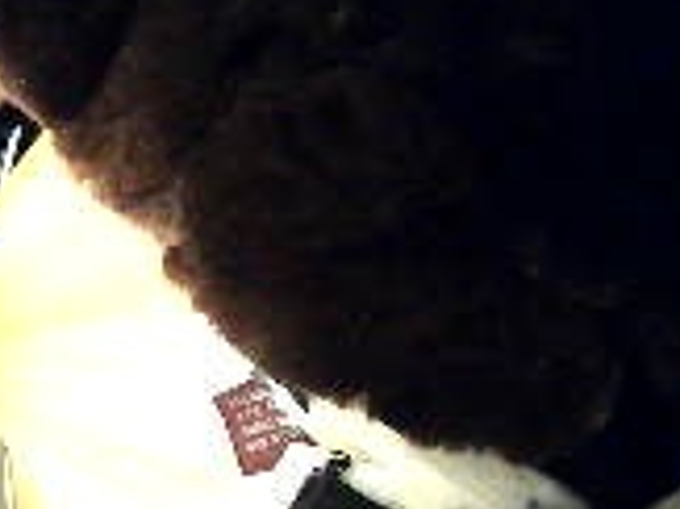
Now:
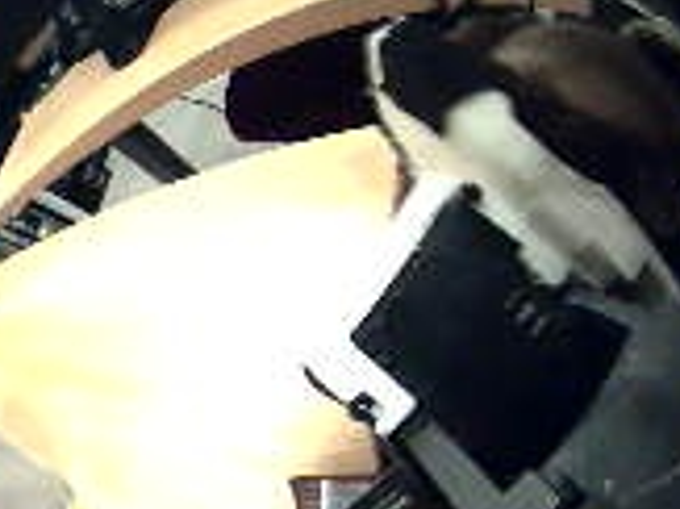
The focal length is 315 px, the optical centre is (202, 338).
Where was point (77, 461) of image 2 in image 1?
[6, 414]
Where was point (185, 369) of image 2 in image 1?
[62, 282]
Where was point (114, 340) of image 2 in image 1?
[19, 280]
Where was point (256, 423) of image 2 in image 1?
[114, 316]
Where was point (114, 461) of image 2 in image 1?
[26, 403]
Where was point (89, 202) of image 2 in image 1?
hidden
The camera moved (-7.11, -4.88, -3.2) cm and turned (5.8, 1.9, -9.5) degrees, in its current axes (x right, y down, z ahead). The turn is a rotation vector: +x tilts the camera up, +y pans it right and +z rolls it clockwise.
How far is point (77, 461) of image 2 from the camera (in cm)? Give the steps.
In image 1: (6, 414)
Lens distortion: too large to triangulate
Depth ≈ 25.3 cm
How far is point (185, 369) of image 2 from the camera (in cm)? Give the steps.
In image 1: (62, 282)
Lens distortion: too large to triangulate
Depth ≈ 20.5 cm
